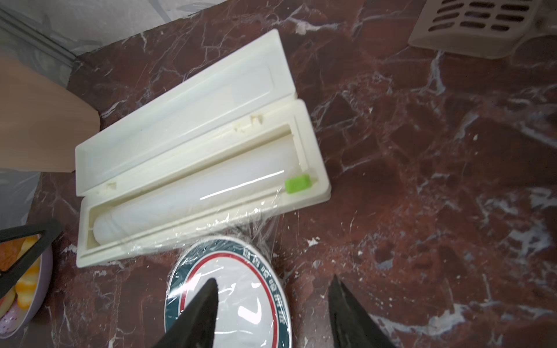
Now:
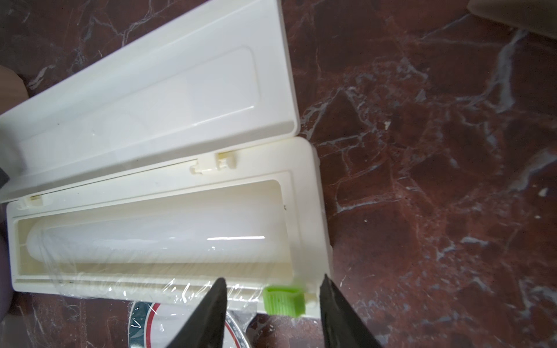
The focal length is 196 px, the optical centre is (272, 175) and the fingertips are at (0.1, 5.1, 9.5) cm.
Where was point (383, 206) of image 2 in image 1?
[374, 162]
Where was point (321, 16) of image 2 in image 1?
[321, 54]
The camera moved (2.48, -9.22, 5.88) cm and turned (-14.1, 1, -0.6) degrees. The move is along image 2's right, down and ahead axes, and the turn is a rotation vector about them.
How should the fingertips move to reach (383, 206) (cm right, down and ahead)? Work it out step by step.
Same point in image 1: (374, 162)
Lens distortion: small
Without the rotation = (374, 162) rotated by (14.1, -1, 0.6) degrees = (375, 113)
Parallax in y = 113 - 206 = -93 px
Pixels from centre = 113 - 175 = -62 px
Depth = (focal length * move down - pixels from centre * move ahead) / parallax = (196 * (-9.22) - (-62) * 5.88) / (-93) = (-1807.12 - (-364.56)) / (-93) = -1442.56 / (-93) = 15.5 cm
Right of the camera ~ 8.8 cm
Down from the camera ~ 2.3 cm
Offset = (right, down, depth) - fingertips = (8.8, 2.3, 15.5) - (0.1, 5.1, 9.5) = (8.7, -2.8, 6.0) cm
If I closed now, would that point be between the fingertips? no
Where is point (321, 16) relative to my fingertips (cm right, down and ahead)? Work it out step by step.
Same point in image 1: (321, 54)
Lens distortion: small, but non-square pixels can throw off triangulation
Estimated depth ~ 17.5 cm
Right of the camera ~ 4.4 cm
Down from the camera ~ -13.2 cm
Offset = (right, down, depth) - fingertips = (4.4, -13.2, 17.5) - (0.1, 5.1, 9.5) = (4.3, -18.3, 8.0) cm
If I closed now, would that point be between the fingertips? no
